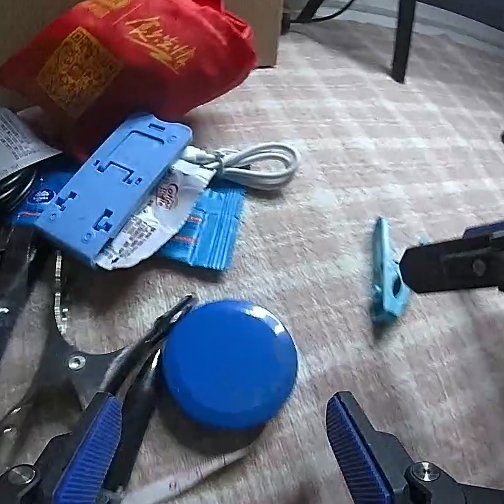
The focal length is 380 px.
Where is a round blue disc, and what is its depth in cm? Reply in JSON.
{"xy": [228, 364], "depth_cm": 12.8}
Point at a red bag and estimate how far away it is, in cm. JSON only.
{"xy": [134, 49], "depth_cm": 14.0}
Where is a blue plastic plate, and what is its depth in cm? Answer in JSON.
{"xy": [116, 182], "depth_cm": 14.5}
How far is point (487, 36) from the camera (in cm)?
35.2
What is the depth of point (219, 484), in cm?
12.3
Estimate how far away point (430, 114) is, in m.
0.232
